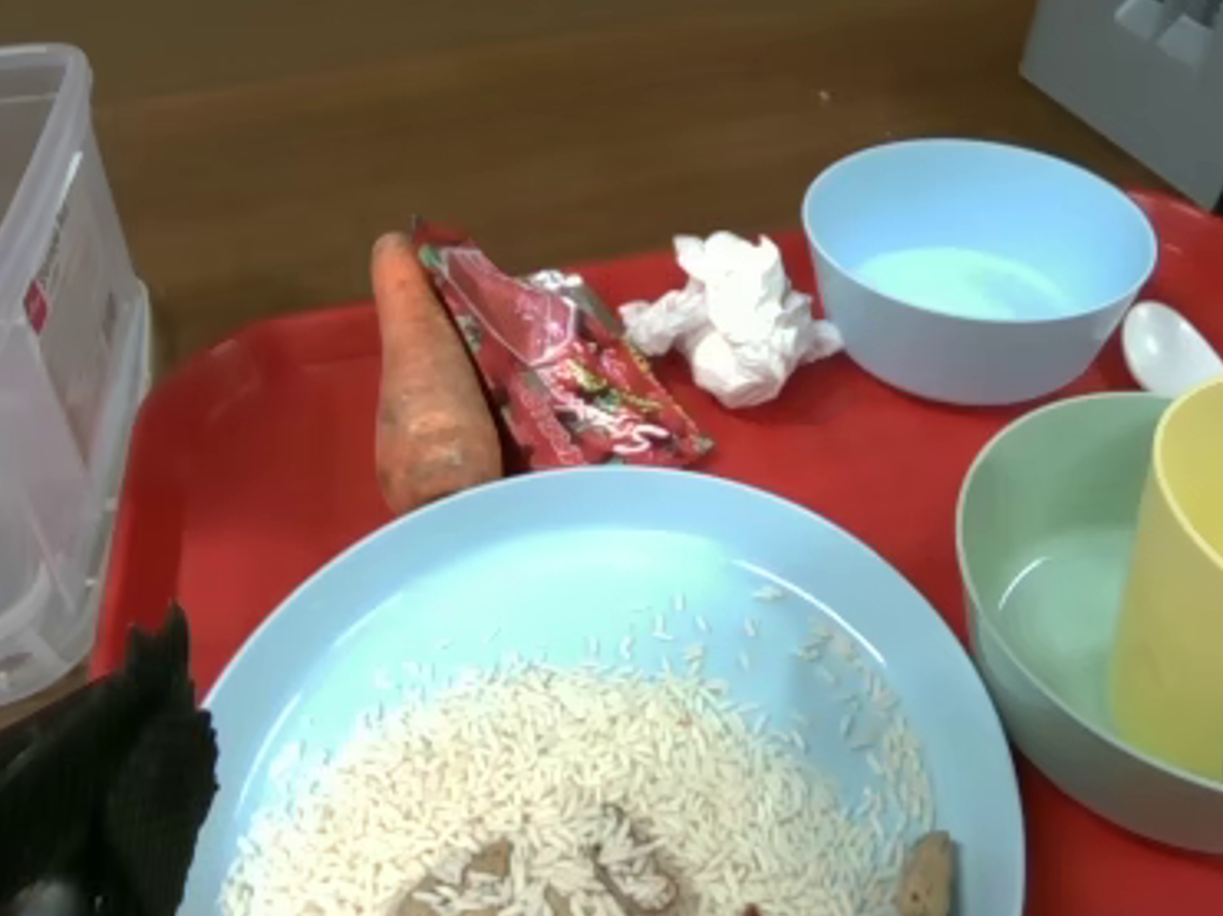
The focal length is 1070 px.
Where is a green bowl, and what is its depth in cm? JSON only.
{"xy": [1053, 492], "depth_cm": 29.8}
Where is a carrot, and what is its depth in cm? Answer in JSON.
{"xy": [436, 433], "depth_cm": 30.0}
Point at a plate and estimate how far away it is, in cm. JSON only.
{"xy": [538, 565], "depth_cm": 29.7}
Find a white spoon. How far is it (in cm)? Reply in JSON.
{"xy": [1155, 327], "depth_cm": 37.7}
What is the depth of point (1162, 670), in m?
0.224
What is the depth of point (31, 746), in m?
0.074
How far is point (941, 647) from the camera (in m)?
0.265
